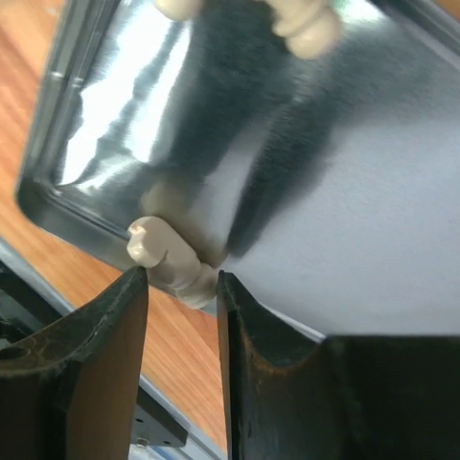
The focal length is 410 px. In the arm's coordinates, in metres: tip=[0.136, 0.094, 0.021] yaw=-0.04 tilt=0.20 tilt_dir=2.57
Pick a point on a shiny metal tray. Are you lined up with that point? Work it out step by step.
Shiny metal tray: pixel (375, 174)
Going straight down, the gripper lands at: (180, 277)
Error right in the picture ≈ 0.056 m
Error up in the picture ≈ 0.046 m
Picture right, in the arm's axes = (cos(yaw), sin(yaw)) = (cos(-0.04), sin(-0.04)) = (0.999, -0.040)
Picture up, in the arm's axes = (-sin(yaw), cos(yaw)) = (0.040, 0.999)
Move = error right × picture right + error up × picture up = 0.056 × (0.999, -0.040) + 0.046 × (0.040, 0.999) = (0.058, 0.044) m
Target = tip + move = (0.136, 0.094) + (0.058, 0.044) = (0.194, 0.138) m
Distance to move = √(0.058² + 0.044²) = 0.073 m
Lined up (within 0.02 m)? 0.073 ≥ 0.02, so no
